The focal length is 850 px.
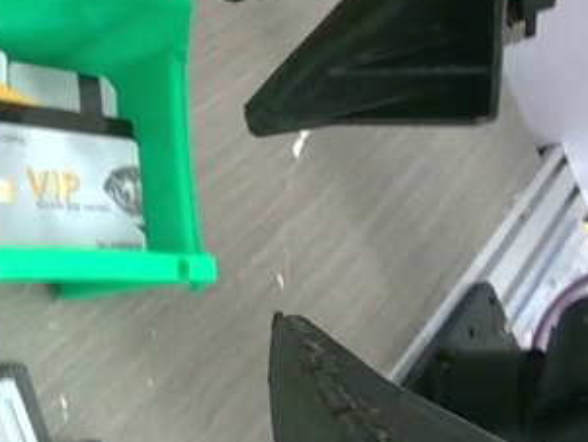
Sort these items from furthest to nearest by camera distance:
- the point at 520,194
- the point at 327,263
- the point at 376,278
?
the point at 520,194 → the point at 376,278 → the point at 327,263

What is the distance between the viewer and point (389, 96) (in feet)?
0.937

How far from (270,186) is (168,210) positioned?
0.396 feet

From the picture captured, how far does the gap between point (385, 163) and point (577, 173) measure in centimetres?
28.8

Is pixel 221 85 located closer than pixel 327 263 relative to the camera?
Yes

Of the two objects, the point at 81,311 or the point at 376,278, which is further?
the point at 376,278

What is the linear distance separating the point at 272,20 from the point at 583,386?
0.872 feet

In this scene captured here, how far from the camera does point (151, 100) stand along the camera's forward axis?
0.377 m

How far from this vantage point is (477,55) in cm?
27.1

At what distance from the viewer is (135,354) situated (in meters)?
0.388

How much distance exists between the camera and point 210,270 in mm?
325

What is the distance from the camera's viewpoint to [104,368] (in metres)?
0.373

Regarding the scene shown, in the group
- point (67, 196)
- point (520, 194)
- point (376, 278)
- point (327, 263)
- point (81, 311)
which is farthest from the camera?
point (520, 194)

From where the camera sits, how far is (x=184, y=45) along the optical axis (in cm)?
37.1

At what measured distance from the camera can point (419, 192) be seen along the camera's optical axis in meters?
0.605

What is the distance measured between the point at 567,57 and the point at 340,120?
1.678ft

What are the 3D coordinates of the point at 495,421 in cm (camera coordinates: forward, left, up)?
(51.8, -11.4, -11.7)

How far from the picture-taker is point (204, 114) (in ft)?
1.485

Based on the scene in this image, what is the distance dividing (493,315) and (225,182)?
26.2 cm

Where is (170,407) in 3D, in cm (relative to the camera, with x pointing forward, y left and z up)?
(39.9, 5.9, -8.9)

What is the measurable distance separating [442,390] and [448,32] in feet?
1.070

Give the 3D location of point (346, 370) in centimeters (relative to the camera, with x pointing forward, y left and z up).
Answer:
(11.3, -0.6, -1.9)

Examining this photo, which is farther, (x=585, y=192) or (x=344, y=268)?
(x=585, y=192)
